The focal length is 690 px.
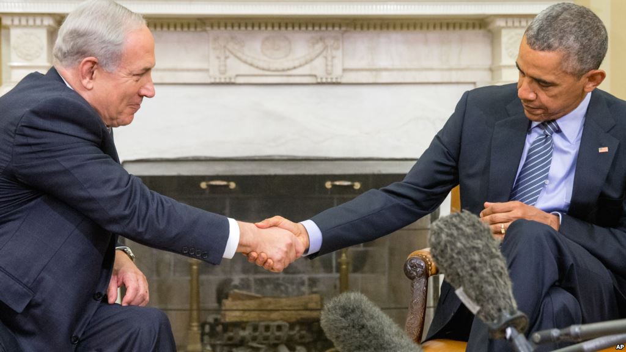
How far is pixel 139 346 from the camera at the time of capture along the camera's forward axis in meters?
1.68

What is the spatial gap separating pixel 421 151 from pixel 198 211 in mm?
2047

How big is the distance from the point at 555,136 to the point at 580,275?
1.66 ft

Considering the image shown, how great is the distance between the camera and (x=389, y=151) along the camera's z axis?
3633mm

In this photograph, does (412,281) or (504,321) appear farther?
(412,281)

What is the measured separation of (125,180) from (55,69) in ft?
1.20

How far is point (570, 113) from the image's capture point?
1962 millimetres

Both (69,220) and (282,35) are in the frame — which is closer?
(69,220)

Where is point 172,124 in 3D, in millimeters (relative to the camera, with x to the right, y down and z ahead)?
(-735, -266, 3590)

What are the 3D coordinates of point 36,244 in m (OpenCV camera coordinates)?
(-0.65, 0.16, 1.62)

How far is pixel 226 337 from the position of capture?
3.56 metres

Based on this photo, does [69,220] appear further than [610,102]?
No

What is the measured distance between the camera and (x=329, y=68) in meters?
3.58

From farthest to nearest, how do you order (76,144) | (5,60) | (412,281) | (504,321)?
(5,60)
(412,281)
(76,144)
(504,321)

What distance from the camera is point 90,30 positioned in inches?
68.2

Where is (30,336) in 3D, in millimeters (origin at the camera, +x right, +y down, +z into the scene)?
(-669, 380, 1628)

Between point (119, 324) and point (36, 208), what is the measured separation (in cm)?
35

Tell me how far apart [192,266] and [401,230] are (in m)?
1.09

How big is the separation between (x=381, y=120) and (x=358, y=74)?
268 mm

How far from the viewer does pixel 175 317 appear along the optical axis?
3.62 meters

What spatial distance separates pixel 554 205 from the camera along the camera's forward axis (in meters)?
1.92

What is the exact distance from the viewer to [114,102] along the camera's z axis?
5.88ft

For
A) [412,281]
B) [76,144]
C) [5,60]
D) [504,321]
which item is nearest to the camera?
[504,321]
